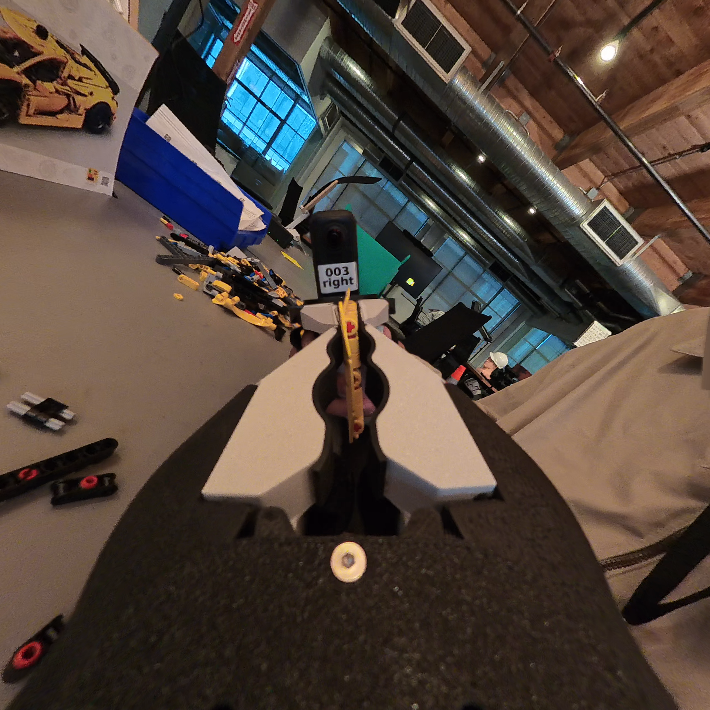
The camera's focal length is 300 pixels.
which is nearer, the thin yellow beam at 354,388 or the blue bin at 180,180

the thin yellow beam

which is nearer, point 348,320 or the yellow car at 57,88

point 348,320

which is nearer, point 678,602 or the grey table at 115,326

point 678,602

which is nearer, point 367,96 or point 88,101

point 88,101

